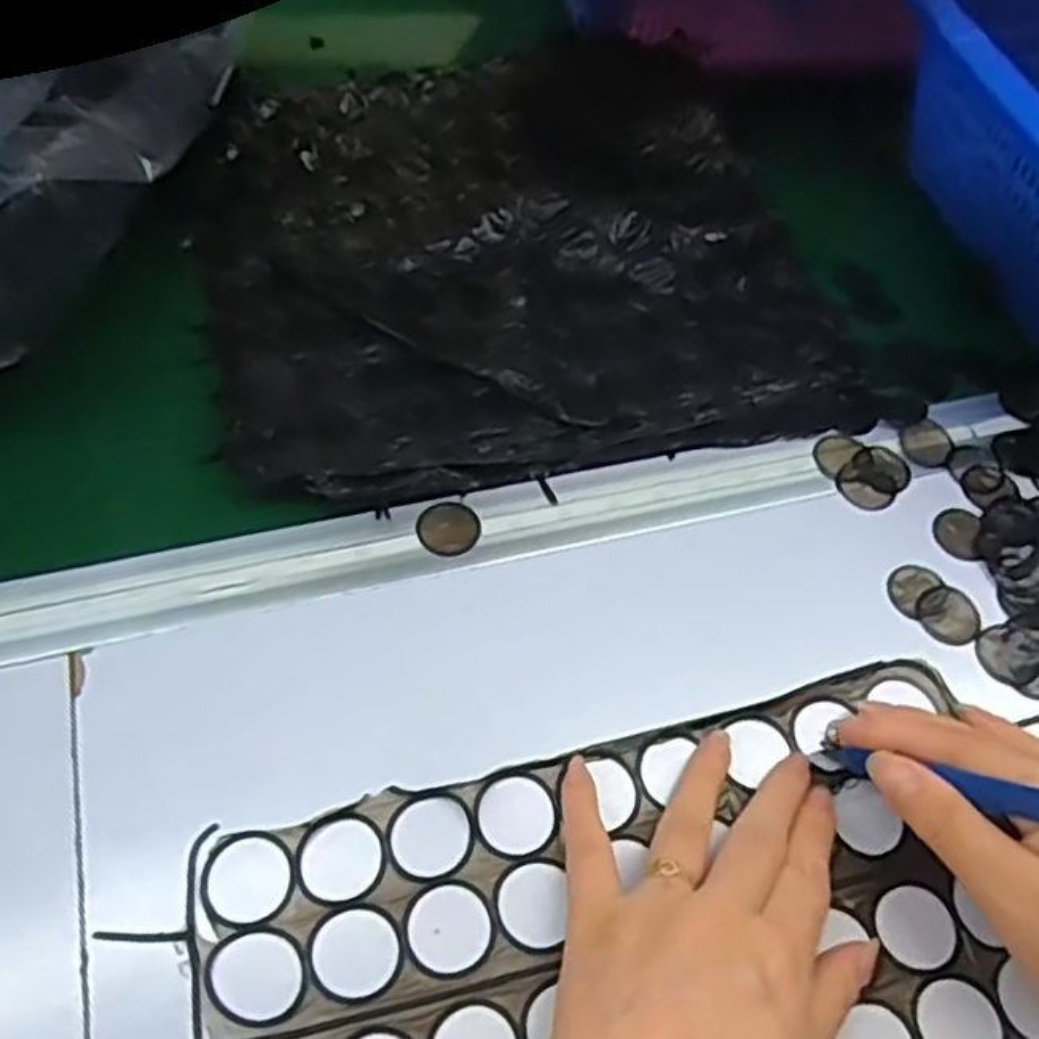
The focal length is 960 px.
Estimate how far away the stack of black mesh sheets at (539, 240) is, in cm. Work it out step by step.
Edge pixels: (220, 445), (854, 344)
Physical size ≈ 35.1 cm
Apparent size = √((854 − 220)² + (445 − 344)²) = 642 px
Distance from the camera = focal length × physical size / apparent size = 960 × 35.1 / 642 = 52.5 cm
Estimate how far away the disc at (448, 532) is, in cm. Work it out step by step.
Edge pixels: (414, 529), (482, 529)
Physical size ≈ 3.0 cm
Apparent size = 482 − 414 = 68 px
Distance from the camera = focal length × physical size / apparent size = 960 × 3.0 / 68 = 42.4 cm
